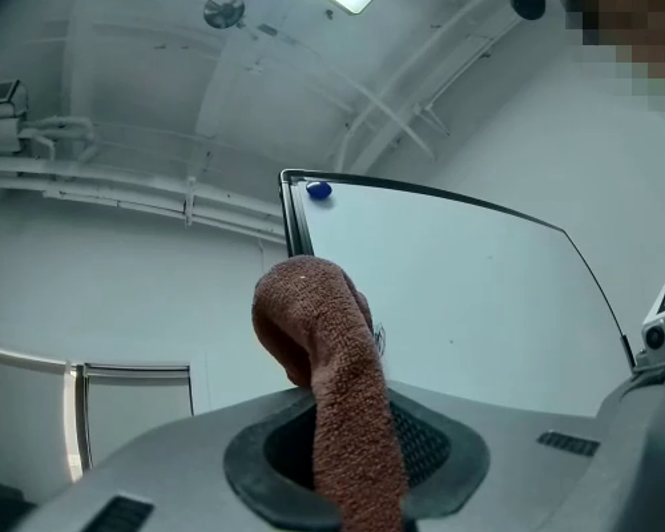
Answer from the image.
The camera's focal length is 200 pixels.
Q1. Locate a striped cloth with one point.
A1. Not in view.

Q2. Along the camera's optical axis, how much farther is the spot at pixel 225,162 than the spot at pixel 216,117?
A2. 38.1 cm.

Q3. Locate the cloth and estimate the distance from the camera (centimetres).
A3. 339,398, 6.0 cm

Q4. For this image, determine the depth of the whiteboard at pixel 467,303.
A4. 18.5 cm.

